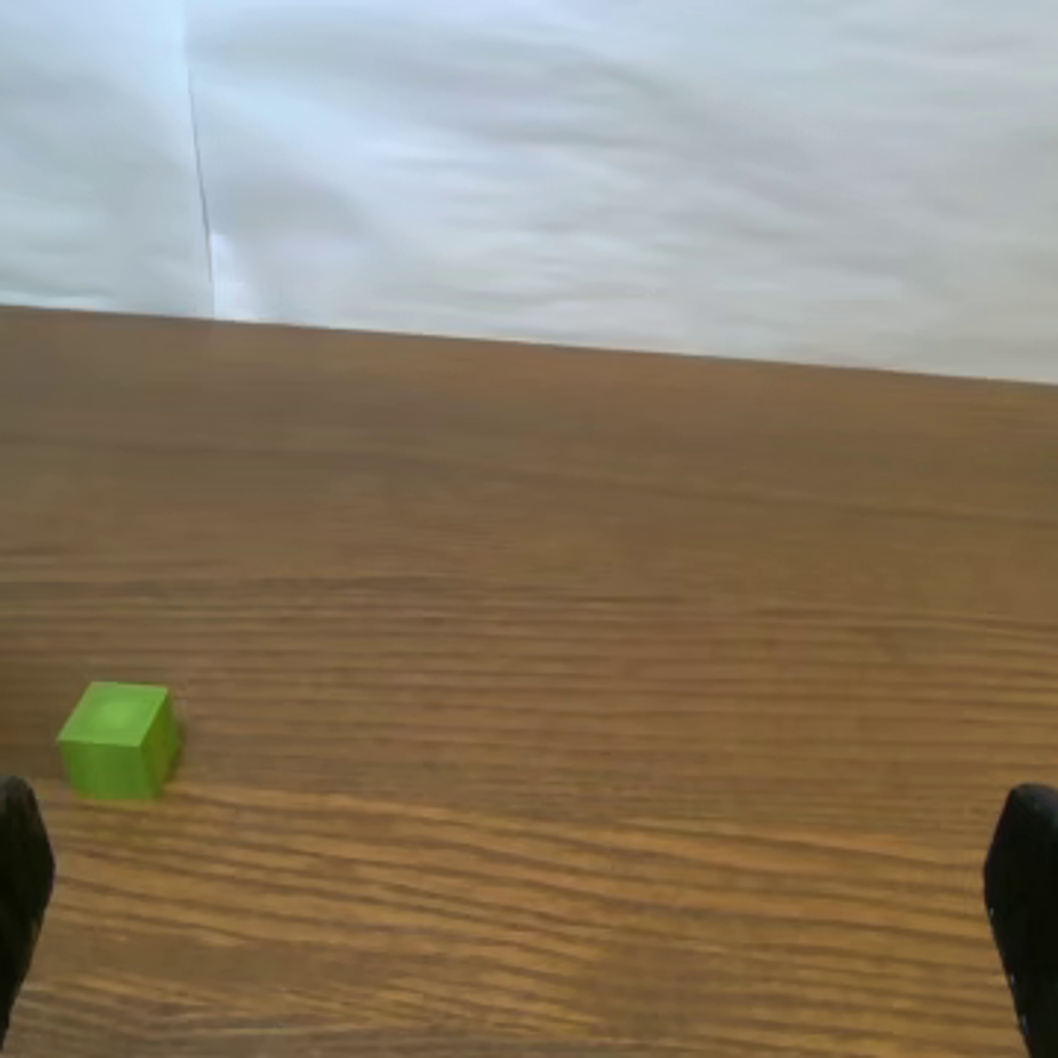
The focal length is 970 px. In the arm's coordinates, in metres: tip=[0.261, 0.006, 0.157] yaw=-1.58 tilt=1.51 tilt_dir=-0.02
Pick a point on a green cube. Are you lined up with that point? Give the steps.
Green cube: at (121, 730)
Going straight down, the gripper lands: below the image
Offset right in the image ≈ -0.119 m
Offset up in the image ≈ 0.157 m
Image right, in the arm's axes = (cos(yaw), sin(yaw)) = (cos(-1.58), sin(-1.58)) = (-0.009, -1.000)
Image up, in the arm's axes = (-sin(yaw), cos(yaw)) = (1.000, -0.009)
Move = offset right × image right + offset up × image up = -0.119 × (-0.009, -1.000) + 0.157 × (1.000, -0.009) = (0.158, 0.118) m
Target = tip + move = (0.261, 0.006) + (0.158, 0.118) = (0.419, 0.124) m
Distance to move = √(0.158² + 0.118²) = 0.197 m
Lined up (within 0.02 m)? 0.197 ≥ 0.02, so no
